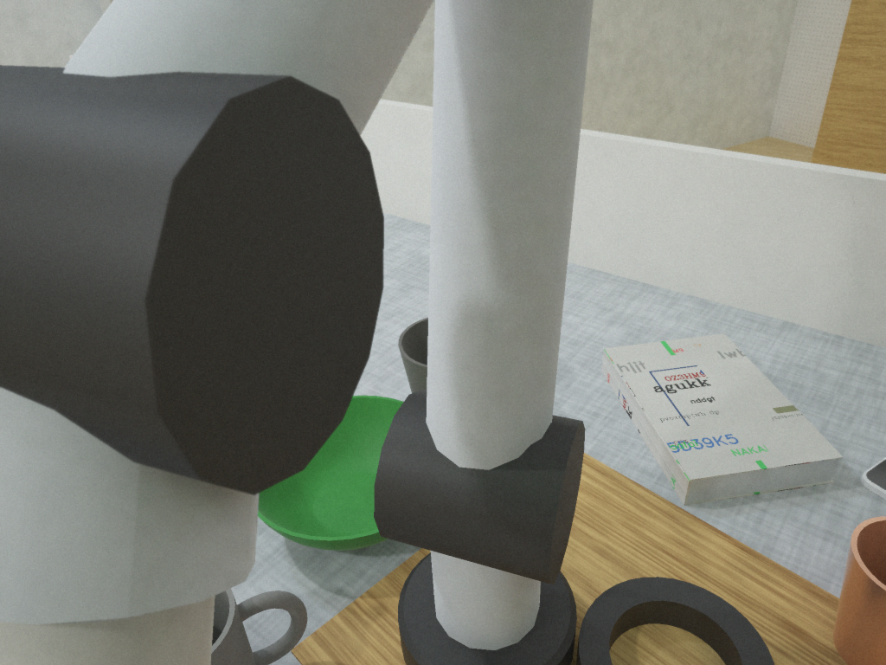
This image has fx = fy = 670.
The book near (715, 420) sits 0.575m from the camera.
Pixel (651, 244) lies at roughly 0.815m from the camera.
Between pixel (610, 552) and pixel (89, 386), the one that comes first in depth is pixel (89, 386).
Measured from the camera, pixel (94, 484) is 0.125m away.
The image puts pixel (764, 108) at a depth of 3.797m.
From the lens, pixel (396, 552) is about 0.506m away.
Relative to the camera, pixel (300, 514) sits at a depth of 0.535m.
